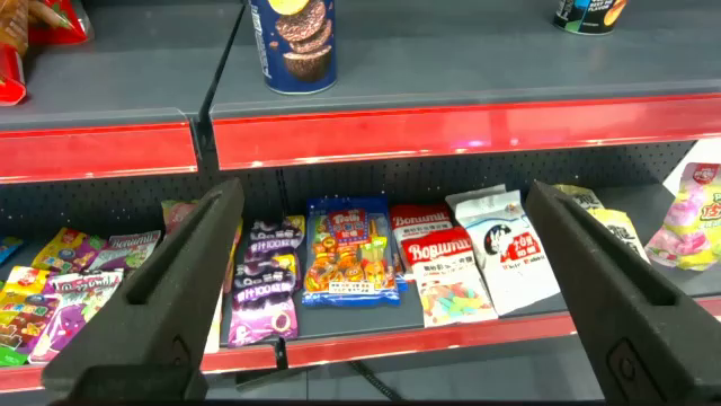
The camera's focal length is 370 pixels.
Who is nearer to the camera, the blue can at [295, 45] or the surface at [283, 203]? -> The blue can at [295, 45].
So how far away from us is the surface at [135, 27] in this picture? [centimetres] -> Approximately 43.7 cm.
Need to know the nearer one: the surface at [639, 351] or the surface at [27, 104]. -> The surface at [639, 351].
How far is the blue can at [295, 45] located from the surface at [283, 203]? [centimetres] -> Approximately 49.9 cm.
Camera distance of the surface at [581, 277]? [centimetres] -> Approximately 10.2 cm.
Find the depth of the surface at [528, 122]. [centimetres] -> Approximately 31.4 cm.
